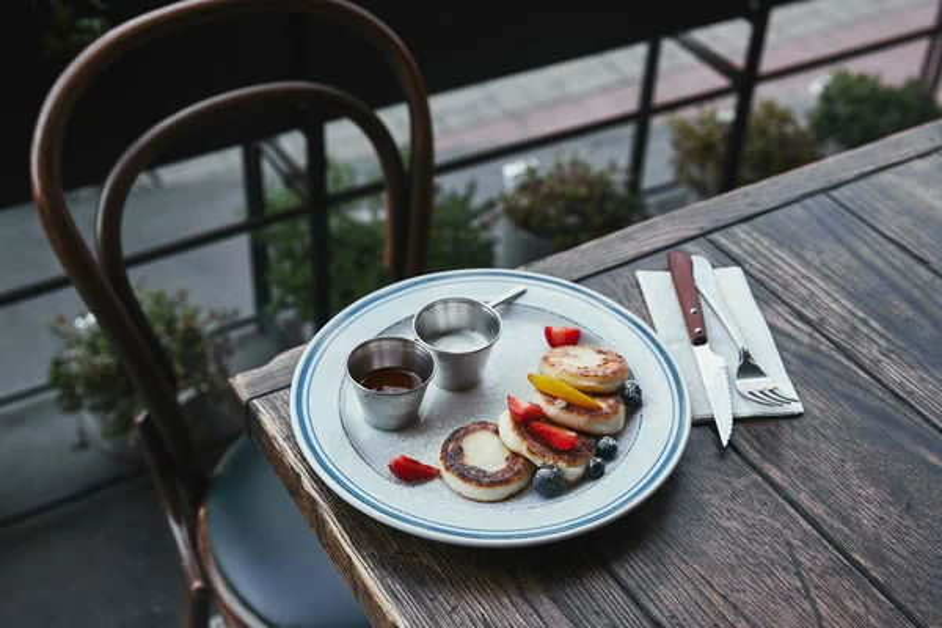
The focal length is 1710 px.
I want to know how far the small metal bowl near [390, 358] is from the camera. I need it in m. roughly 1.30m
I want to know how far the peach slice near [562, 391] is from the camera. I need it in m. roughly 1.25m
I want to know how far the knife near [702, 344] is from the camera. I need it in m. roughly 1.35m
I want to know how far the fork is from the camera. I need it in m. roughly 1.33m
